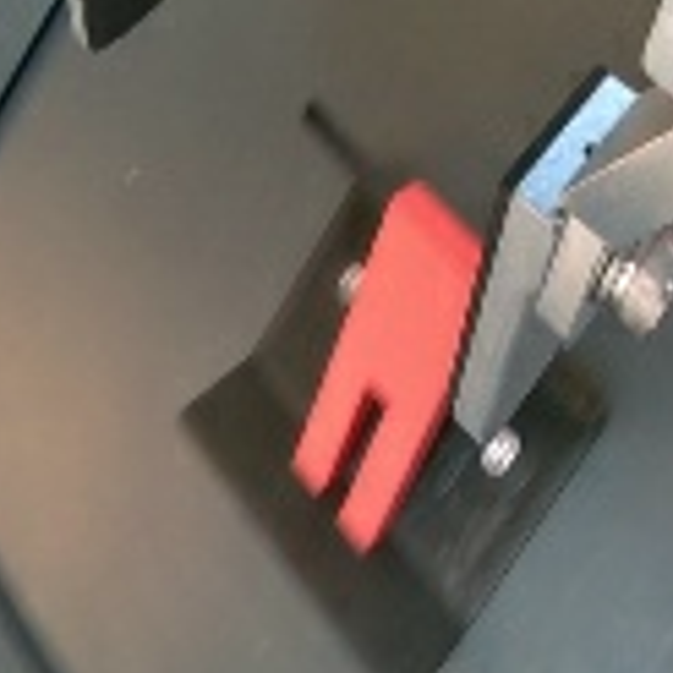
- How far away does point (434, 123) sit from the point where this was shot? No need to be exact. Tell me briefly.
- Around 352 mm.
- distance from camera to point (642, 79)? No need to be exact. Tell me briefly.
- Its depth is about 330 mm.
- Where along the depth axis is point (73, 292), counting from the camera? No need to be exact. Tell me briefly.
- The depth is 396 mm.
